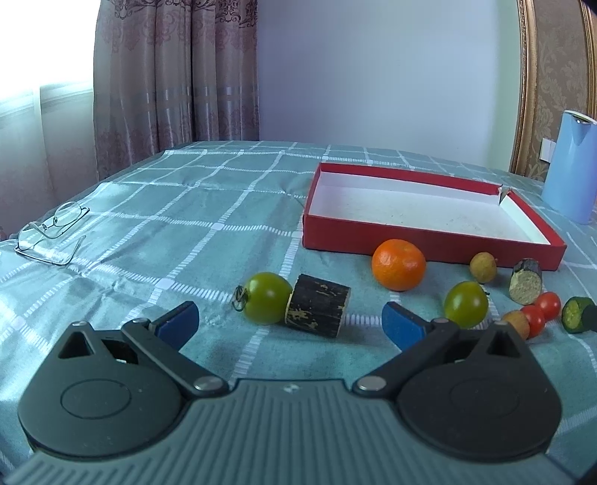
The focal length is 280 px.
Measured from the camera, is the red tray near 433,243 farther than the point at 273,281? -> Yes.
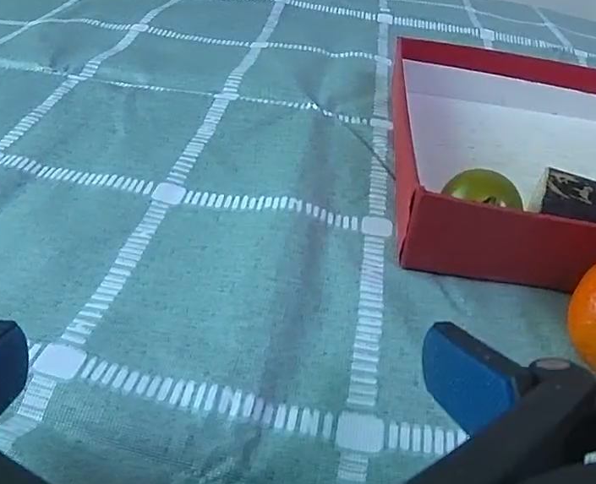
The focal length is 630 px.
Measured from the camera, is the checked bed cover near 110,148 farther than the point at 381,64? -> No.
